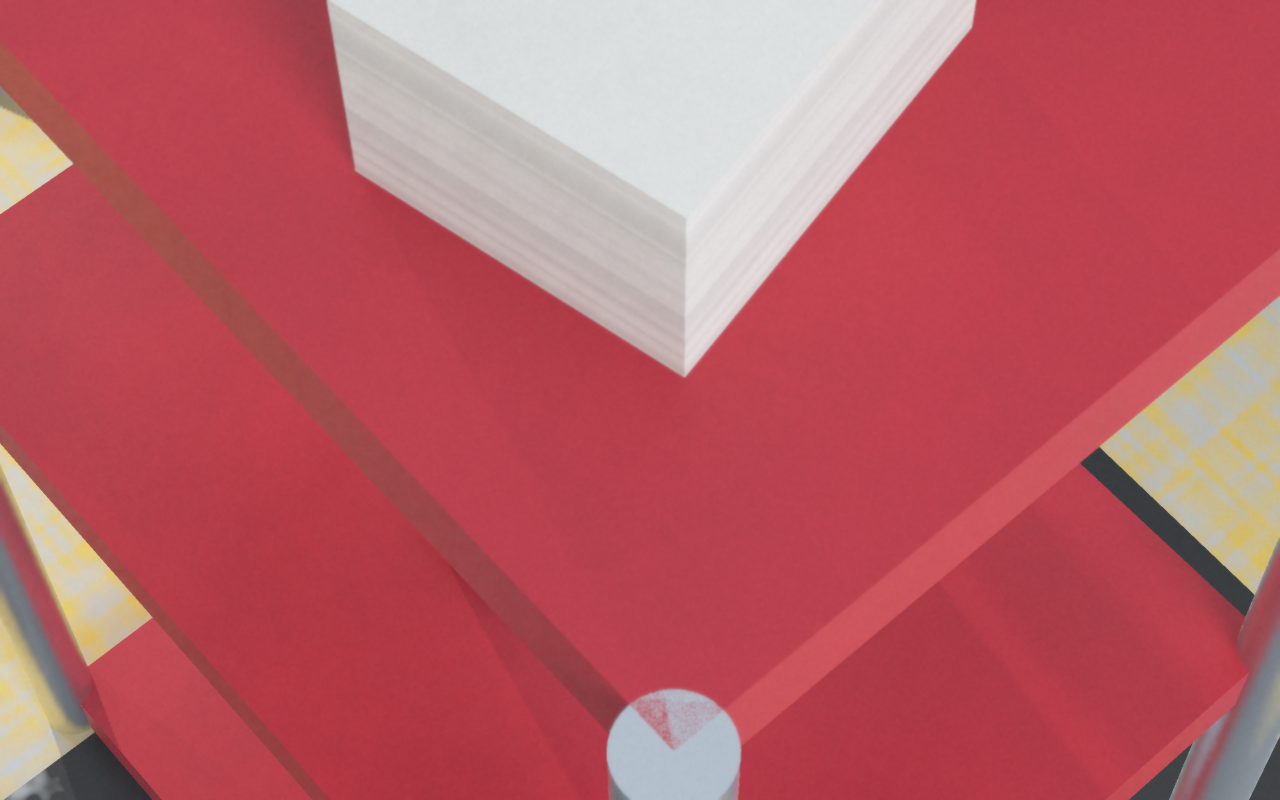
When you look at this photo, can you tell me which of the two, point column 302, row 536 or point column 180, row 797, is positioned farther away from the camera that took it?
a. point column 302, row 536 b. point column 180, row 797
b
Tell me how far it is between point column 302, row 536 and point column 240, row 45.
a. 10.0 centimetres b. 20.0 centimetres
b
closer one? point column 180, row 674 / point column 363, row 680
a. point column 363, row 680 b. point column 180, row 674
a
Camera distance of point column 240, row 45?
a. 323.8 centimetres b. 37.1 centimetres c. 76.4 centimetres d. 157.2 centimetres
b
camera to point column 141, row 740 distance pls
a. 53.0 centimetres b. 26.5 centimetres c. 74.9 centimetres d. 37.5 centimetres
c
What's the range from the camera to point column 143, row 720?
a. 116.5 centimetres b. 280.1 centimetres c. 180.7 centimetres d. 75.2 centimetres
d
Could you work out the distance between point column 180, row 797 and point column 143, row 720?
2.4 centimetres
